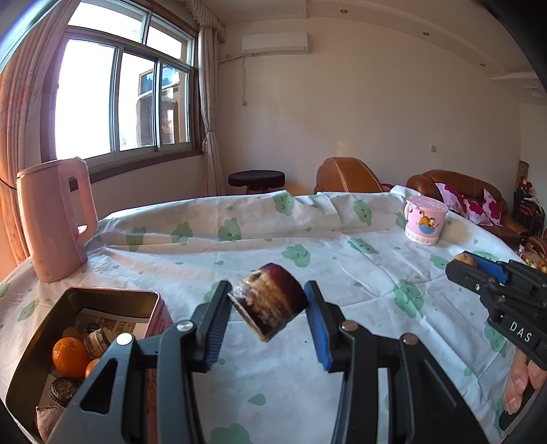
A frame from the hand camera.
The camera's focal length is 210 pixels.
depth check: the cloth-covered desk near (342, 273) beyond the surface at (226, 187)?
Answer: Nope
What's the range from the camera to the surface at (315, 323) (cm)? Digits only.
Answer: 8.7
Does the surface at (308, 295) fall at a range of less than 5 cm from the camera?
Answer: Nope
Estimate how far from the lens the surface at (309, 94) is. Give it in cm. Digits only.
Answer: 200.7
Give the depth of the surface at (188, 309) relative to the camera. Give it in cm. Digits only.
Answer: 22.0
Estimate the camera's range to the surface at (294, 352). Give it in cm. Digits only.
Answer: 17.1
